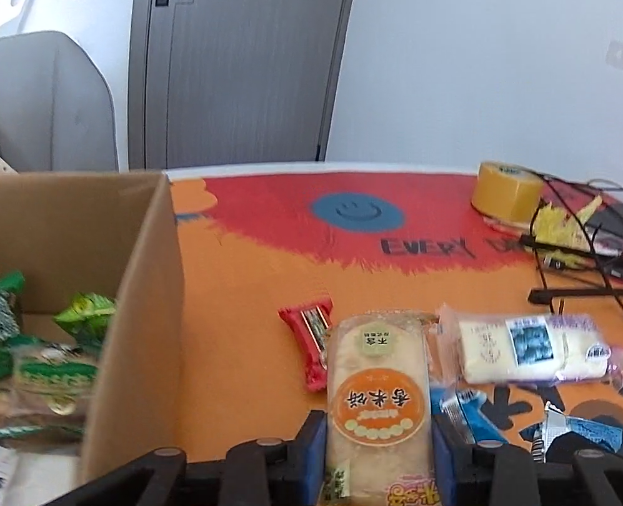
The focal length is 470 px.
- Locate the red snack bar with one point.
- x=311, y=345
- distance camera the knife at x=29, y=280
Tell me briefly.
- The camera can't see the knife from here.
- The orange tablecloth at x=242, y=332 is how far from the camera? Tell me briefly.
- Around 29.2 cm.
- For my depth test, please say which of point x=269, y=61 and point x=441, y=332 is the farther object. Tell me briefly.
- Point x=269, y=61 is further away.
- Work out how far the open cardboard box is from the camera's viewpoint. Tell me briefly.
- The open cardboard box sits about 16.4 cm away.
